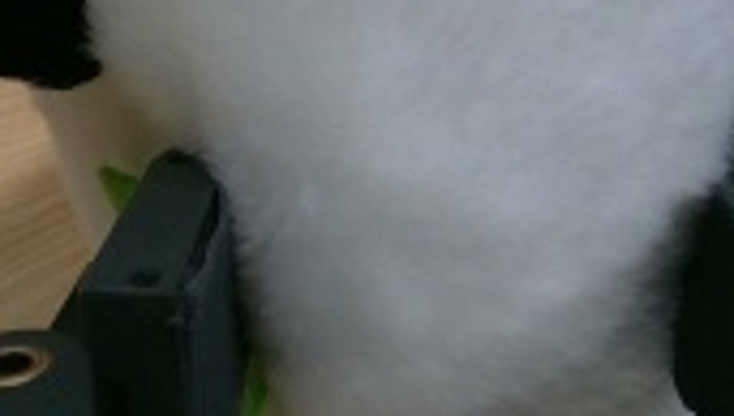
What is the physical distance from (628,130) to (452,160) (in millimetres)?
16

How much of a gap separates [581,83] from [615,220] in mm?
13

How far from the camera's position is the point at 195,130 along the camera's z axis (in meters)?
0.091

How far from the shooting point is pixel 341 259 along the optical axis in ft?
0.284

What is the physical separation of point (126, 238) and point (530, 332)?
3.8 cm

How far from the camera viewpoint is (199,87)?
0.294ft

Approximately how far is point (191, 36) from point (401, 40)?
2.3cm

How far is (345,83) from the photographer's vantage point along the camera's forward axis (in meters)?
0.093

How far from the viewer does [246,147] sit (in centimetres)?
8.7

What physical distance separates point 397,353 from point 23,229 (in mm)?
93

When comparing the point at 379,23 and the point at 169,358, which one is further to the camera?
the point at 379,23

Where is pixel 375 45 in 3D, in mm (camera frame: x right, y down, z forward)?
(1, -16, 92)

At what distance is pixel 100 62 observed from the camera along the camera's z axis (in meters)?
0.104

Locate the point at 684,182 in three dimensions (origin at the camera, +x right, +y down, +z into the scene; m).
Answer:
(0.029, -0.002, 0.087)

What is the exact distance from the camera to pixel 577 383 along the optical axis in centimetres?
9.0

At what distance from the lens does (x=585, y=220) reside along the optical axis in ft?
0.278

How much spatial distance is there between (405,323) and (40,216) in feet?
0.309

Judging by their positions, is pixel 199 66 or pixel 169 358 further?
pixel 199 66

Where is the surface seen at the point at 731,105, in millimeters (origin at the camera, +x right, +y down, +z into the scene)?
(34, -10, 88)

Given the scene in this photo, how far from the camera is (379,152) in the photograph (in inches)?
3.45
